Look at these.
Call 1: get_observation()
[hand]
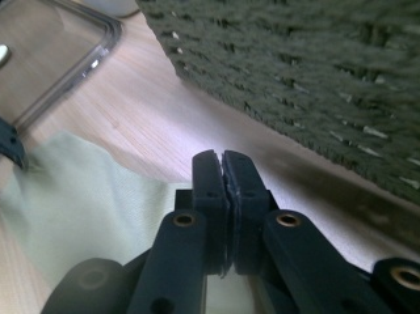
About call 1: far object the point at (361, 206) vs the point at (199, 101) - the point at (199, 101)
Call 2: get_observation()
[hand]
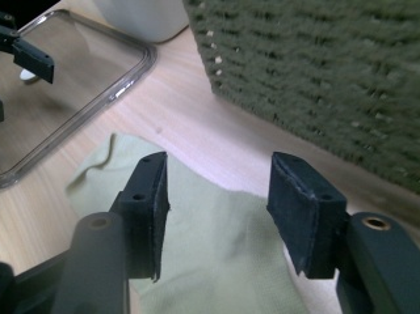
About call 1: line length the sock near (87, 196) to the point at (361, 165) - 14cm
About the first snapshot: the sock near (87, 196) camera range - 16cm
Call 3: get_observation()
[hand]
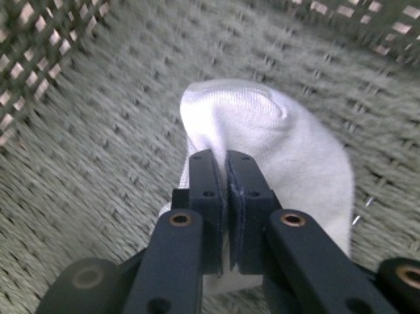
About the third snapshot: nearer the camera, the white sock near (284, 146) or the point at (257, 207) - the point at (257, 207)
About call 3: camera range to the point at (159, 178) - 15cm
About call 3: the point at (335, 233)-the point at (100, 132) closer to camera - the point at (335, 233)
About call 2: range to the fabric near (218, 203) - 17cm
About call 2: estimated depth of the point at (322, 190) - 8cm
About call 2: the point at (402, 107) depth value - 12cm
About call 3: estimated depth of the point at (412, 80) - 14cm
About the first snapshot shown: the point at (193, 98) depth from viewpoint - 17cm
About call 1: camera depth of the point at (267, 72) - 11cm
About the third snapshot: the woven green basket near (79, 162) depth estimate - 16cm
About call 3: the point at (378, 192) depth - 14cm
